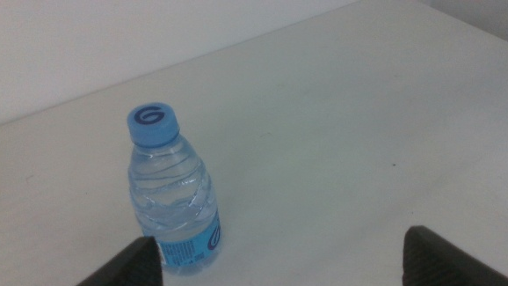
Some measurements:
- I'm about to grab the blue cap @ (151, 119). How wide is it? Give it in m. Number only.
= 0.031
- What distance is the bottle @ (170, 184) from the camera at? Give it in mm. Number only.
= 276
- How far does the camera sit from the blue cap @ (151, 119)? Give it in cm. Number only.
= 26.6
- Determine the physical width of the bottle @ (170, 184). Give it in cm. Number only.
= 6.0
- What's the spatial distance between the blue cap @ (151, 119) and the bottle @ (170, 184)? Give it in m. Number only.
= 0.046
